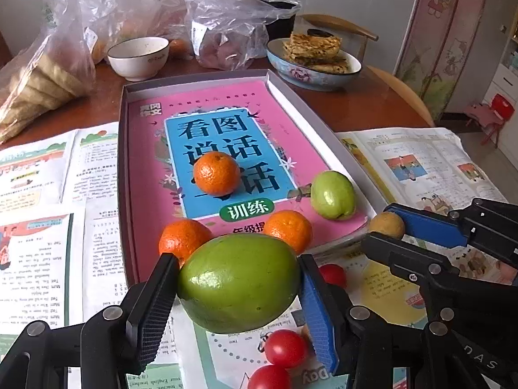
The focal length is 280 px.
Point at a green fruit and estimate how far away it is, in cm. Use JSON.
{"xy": [238, 281], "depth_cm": 9.6}
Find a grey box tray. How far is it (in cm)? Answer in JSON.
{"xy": [201, 79], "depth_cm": 38.4}
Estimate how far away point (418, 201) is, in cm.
28.8
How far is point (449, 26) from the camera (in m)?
1.218
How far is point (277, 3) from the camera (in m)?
0.447
